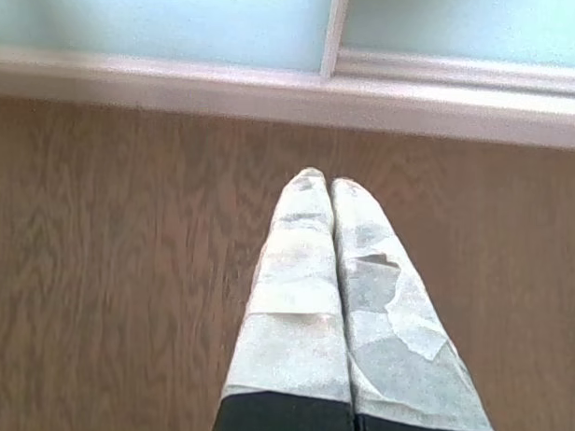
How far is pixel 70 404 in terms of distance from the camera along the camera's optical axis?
63.4 centimetres

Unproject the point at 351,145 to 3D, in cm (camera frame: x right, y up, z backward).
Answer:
(8.0, 8.9, -76.5)

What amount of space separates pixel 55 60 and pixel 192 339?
1.192ft

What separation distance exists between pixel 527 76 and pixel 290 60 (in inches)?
11.03

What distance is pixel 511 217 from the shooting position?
0.744 metres

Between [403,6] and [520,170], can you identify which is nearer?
[403,6]

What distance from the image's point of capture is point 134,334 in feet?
2.186

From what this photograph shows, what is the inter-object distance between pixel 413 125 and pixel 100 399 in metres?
0.493

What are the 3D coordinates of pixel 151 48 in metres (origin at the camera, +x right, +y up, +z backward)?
(-0.154, 0.189, -0.676)

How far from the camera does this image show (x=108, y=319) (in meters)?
0.670

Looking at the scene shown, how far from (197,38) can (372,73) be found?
0.203 m

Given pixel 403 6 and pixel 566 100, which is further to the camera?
pixel 566 100

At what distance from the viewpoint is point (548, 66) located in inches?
27.52

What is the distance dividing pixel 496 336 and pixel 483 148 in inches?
9.37

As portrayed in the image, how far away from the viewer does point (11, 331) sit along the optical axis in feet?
2.161

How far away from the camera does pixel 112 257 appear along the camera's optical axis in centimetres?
69.6

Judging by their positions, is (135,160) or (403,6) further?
(135,160)

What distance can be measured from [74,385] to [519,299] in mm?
516

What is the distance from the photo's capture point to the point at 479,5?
24.17 inches

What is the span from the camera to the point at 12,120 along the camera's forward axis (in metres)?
0.753

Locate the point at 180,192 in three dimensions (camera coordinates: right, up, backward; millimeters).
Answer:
(-132, 28, -731)
